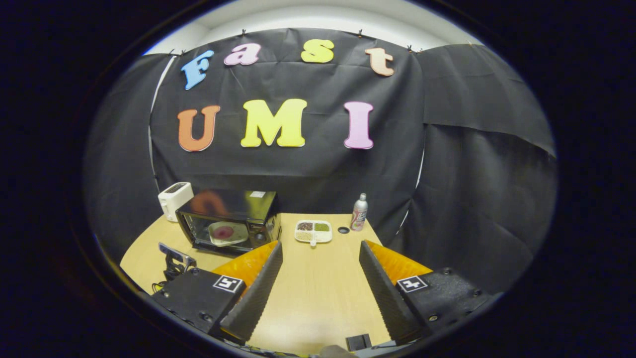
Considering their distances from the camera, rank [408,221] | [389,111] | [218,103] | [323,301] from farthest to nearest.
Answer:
[408,221]
[389,111]
[218,103]
[323,301]

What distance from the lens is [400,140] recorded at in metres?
0.831

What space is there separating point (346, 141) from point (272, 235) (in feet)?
2.093

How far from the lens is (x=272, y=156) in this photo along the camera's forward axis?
0.814 metres

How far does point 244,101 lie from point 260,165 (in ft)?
1.408

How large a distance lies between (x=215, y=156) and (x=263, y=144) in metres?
0.291

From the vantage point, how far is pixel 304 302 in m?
0.313

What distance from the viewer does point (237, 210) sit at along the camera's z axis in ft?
1.462

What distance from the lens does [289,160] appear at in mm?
828

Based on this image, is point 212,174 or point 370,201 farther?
point 370,201

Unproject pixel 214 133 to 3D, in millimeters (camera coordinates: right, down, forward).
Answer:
(-579, -310, 692)

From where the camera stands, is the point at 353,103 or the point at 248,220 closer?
the point at 248,220

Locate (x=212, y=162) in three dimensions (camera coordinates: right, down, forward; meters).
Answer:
(-0.597, -0.126, 0.737)

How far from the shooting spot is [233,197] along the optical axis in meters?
0.540

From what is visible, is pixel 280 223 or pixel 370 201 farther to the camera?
pixel 370 201

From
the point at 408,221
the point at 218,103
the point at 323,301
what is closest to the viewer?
the point at 323,301

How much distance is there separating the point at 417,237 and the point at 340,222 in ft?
1.829

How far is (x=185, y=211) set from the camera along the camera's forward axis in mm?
377

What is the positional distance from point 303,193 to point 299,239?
0.349 metres

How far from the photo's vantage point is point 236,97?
66.7 cm

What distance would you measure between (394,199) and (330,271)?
688 millimetres

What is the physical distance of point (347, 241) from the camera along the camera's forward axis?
61.0 cm

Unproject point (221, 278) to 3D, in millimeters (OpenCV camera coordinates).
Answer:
(-59, 65, 65)
